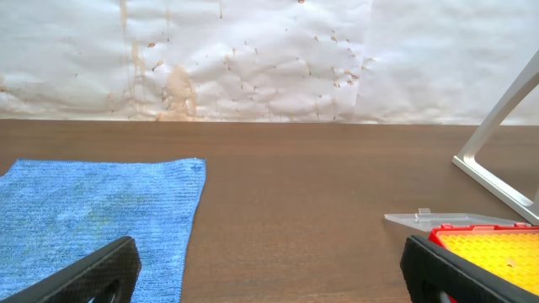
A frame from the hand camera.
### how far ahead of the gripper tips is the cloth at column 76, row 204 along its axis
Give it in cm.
Close to 19 centimeters.

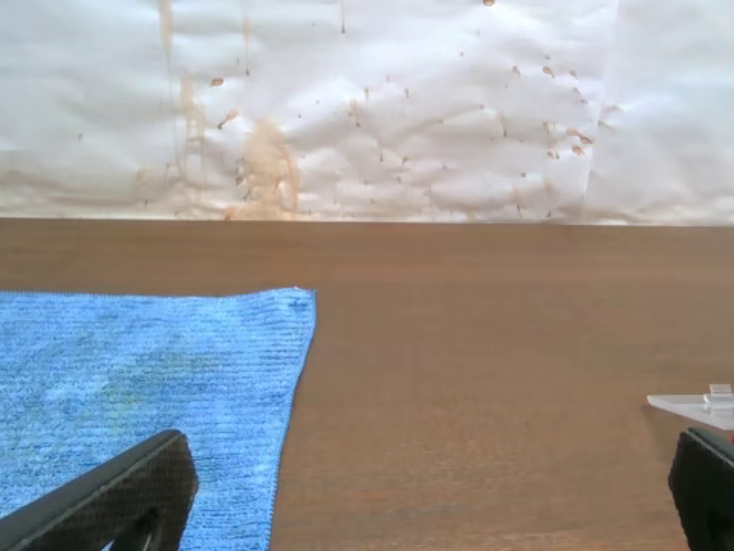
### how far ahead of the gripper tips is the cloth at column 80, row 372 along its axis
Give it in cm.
Close to 19 centimeters.

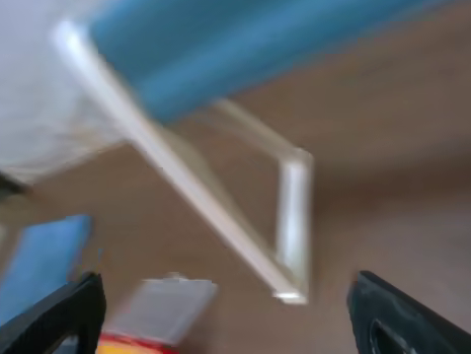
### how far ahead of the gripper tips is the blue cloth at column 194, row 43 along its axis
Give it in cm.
Close to 11 centimeters.

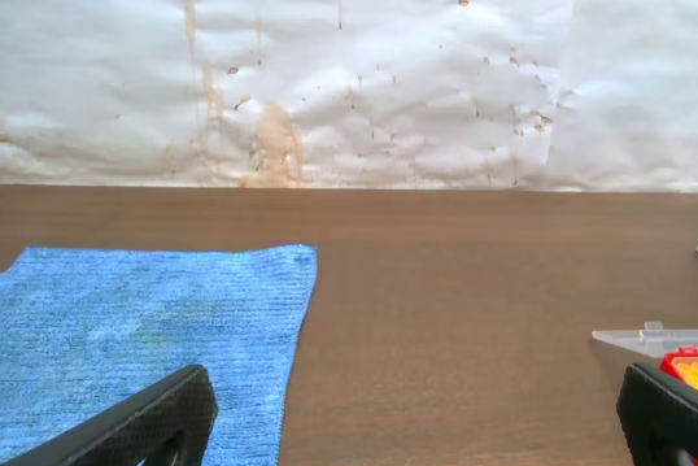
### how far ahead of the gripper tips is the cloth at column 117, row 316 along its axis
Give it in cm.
Close to 19 centimeters.

